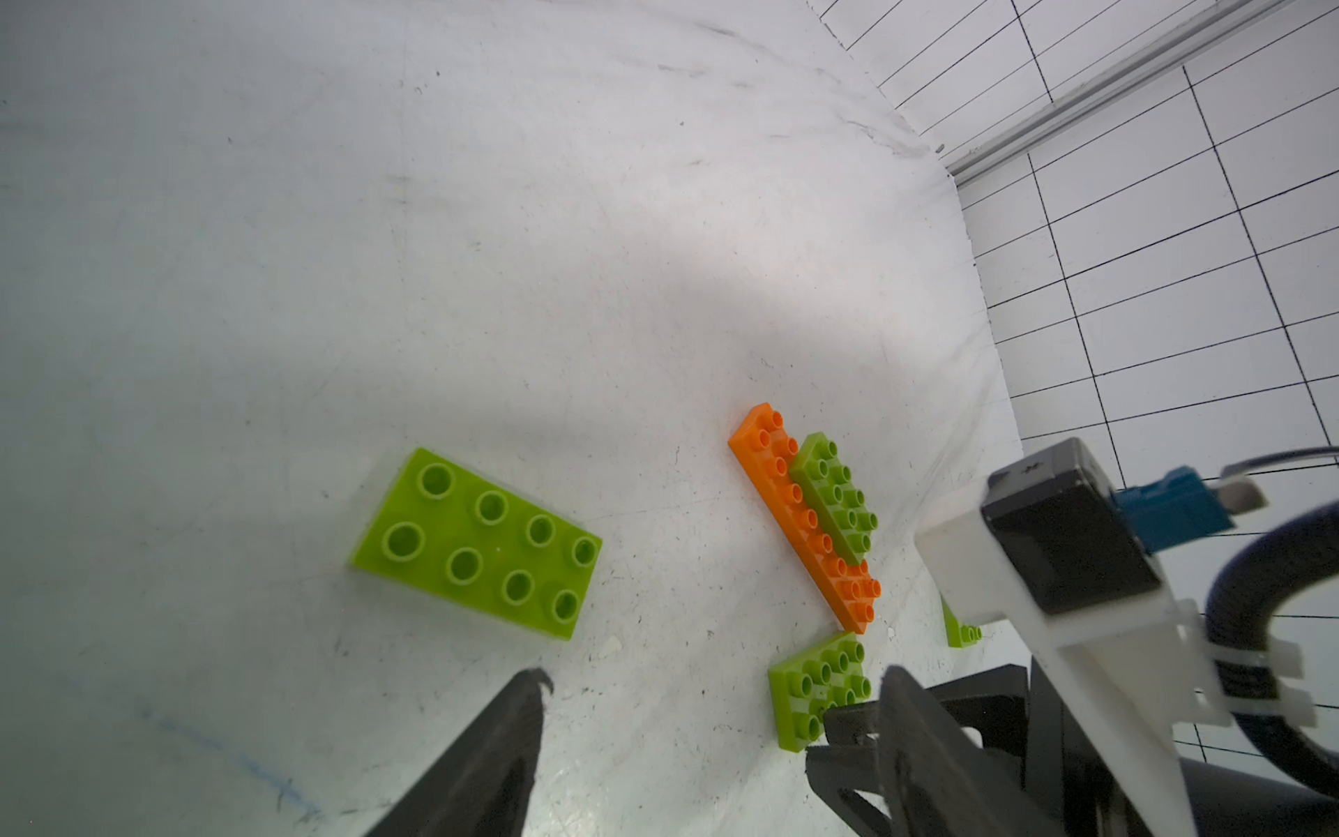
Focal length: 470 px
At its longest, the lime-green lego brick at (457, 538) measures roughly 0.06 m.
